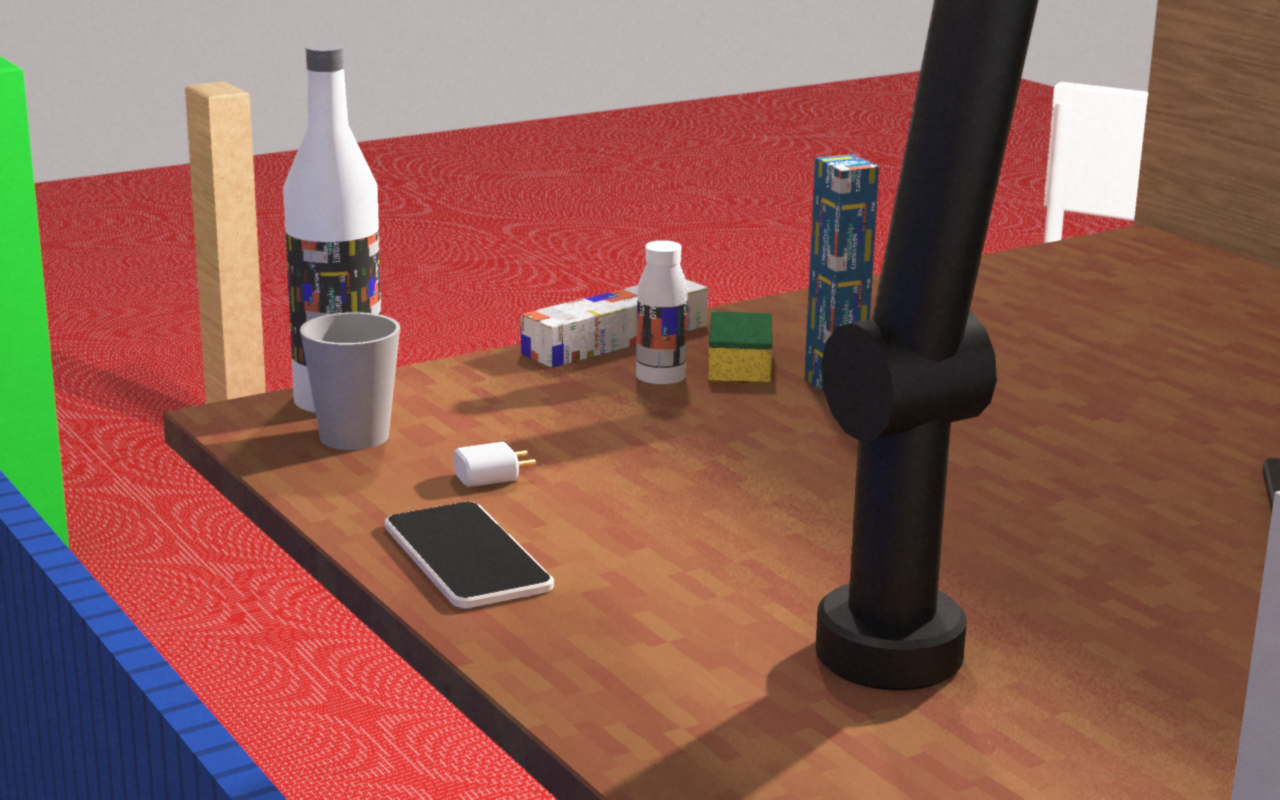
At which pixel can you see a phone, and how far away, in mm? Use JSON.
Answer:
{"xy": [468, 555], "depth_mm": 1397}

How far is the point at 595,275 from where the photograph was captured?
16.796ft

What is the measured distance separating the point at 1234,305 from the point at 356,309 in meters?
0.893

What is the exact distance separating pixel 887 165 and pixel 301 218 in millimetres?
4784

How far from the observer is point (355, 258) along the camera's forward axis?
1.628m

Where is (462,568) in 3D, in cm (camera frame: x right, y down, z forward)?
(-12.3, 11.7, 137.8)

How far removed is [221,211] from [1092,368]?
7.736 ft

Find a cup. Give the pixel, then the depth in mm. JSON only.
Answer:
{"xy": [352, 376], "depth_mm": 1565}

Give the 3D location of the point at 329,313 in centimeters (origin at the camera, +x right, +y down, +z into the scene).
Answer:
(-25.5, -7.1, 163.6)

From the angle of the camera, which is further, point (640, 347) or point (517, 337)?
point (517, 337)

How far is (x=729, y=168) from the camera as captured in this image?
6176 mm

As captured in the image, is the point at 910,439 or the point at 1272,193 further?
the point at 1272,193

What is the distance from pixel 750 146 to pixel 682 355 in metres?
4.775

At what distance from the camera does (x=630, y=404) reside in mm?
1700

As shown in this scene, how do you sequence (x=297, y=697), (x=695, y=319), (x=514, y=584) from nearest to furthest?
1. (x=514, y=584)
2. (x=695, y=319)
3. (x=297, y=697)

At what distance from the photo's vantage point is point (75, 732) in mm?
1059

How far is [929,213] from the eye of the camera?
113.3 cm

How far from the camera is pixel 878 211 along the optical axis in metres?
5.738

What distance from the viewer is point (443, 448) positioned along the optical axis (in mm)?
1602
